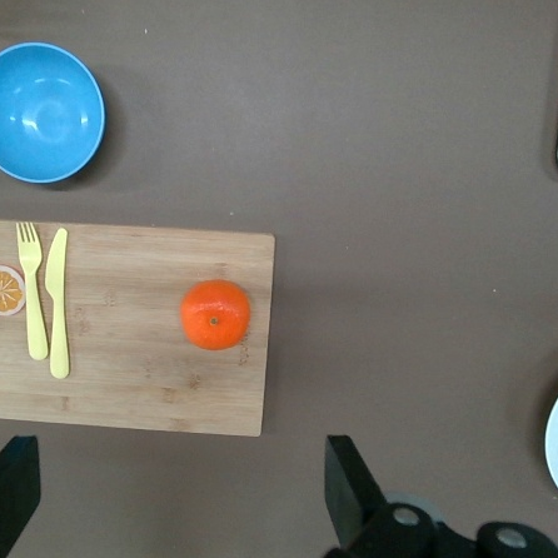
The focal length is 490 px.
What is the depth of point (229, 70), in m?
0.515
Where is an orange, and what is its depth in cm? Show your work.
Position in the image: (214, 308)
Opposite edges: (215, 279), (215, 349)
Span in pixels = 349 − 279 = 70 px
True span ≈ 7.2 cm
Depth = focal length × true span / span in pixels = 490 × 7.2 / 70 = 50.4 cm
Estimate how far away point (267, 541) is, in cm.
59.8
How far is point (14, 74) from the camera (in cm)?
48.9
